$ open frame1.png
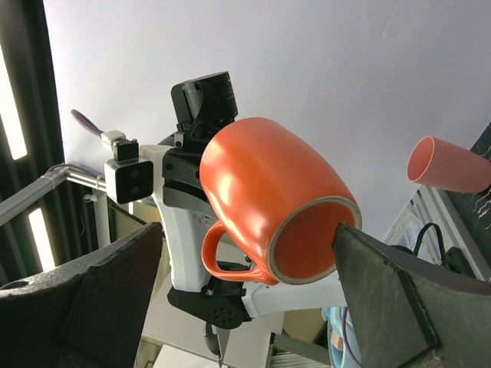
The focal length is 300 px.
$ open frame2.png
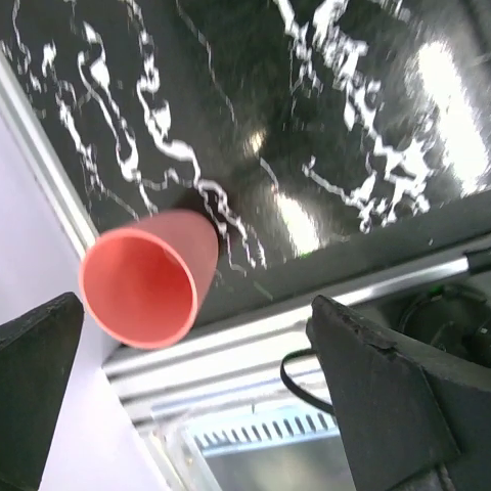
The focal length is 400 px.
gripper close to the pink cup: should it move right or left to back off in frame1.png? Left
